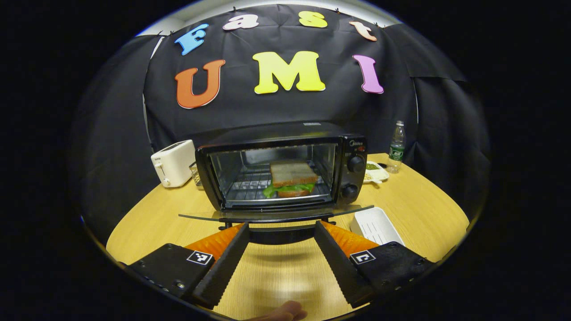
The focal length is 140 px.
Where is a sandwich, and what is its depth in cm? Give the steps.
Position in the image: (294, 177)
Endpoints: (272, 179), (317, 178)
Size in the image = √((317 - 272)² + (179 - 178)²) = 45 px
Real size ≈ 10.0 cm
Depth = focal length · real size / size in the image = 140 · 10.0 / 45 = 31.1 cm
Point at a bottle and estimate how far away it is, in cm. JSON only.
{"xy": [397, 144], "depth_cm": 38.6}
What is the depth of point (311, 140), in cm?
23.2
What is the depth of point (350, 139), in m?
0.227
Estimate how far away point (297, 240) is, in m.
0.134
